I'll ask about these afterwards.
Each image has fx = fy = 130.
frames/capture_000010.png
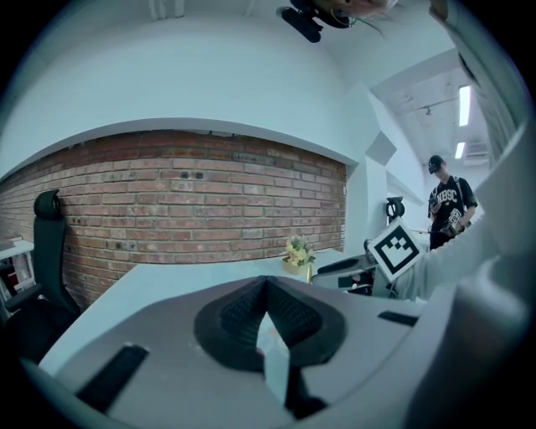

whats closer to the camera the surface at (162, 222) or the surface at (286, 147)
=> the surface at (162, 222)
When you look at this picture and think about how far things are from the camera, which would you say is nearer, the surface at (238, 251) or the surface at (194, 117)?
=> the surface at (194, 117)
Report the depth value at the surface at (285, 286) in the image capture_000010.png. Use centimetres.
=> roughly 8.7 cm
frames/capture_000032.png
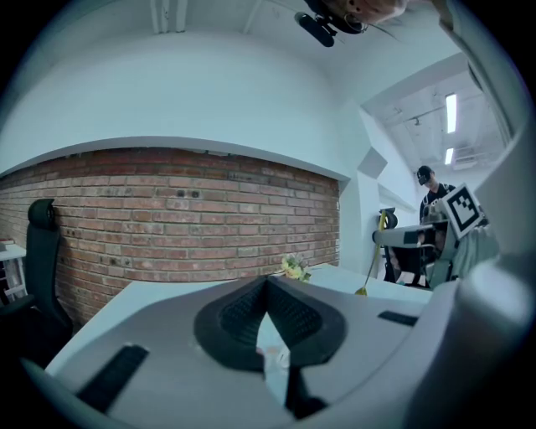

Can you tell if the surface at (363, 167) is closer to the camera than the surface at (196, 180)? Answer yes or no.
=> no
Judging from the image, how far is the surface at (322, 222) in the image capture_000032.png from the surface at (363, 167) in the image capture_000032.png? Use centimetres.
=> roughly 58.0 cm
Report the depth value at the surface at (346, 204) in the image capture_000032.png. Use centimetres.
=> roughly 93.8 cm
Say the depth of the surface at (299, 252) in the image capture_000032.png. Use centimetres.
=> roughly 79.9 cm
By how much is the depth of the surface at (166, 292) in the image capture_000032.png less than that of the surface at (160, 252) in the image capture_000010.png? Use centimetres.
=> 9.1 cm
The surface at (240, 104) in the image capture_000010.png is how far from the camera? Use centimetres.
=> roughly 48.0 cm
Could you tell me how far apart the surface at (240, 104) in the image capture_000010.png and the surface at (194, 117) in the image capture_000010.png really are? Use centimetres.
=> roughly 22.4 cm
